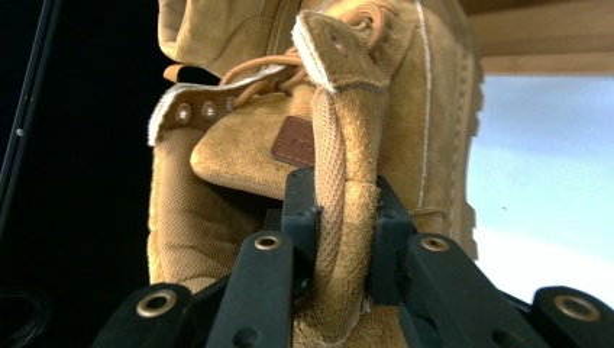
sensor-to-spot at pixel (517, 251) distance	33.1cm
distance between the spot at pixel (500, 52) and the spot at pixel (526, 79)	4.5cm
viewer distance to the spot at pixel (278, 303)	5.5cm
the spot at pixel (500, 52) depth from viewpoint	37.2cm
